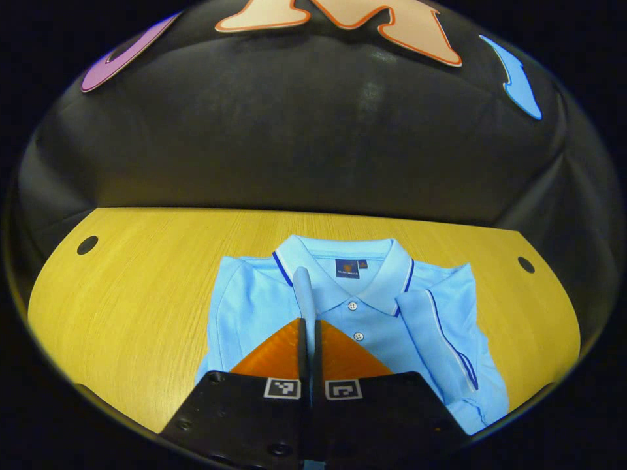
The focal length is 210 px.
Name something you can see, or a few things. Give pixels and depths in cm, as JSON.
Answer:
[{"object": "small dark label", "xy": [347, 268], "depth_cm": 21.7}, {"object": "shirt", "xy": [261, 307], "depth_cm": 16.9}]

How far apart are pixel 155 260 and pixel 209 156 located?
0.553 ft

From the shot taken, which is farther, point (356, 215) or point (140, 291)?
point (356, 215)

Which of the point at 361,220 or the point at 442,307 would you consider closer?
the point at 442,307

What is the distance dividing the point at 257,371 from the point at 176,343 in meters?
0.109

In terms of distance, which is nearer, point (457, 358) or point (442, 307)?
point (457, 358)

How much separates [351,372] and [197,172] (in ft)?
1.019

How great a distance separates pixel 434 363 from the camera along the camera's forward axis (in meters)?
0.118

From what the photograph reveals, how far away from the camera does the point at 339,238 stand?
0.272 metres

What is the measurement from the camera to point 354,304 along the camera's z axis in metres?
0.178

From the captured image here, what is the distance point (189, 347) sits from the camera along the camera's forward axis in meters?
0.126

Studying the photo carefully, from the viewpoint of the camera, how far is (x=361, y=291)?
191 millimetres

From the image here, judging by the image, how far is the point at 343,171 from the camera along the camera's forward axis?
0.275m

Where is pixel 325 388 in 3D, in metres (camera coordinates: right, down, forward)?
(0.005, 0.069, 0.061)

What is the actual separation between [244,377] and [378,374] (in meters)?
0.059

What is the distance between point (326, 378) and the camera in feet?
0.232

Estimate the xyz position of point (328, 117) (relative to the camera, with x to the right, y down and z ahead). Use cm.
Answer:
(1.8, -16.2, 21.6)

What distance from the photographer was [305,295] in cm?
16.0
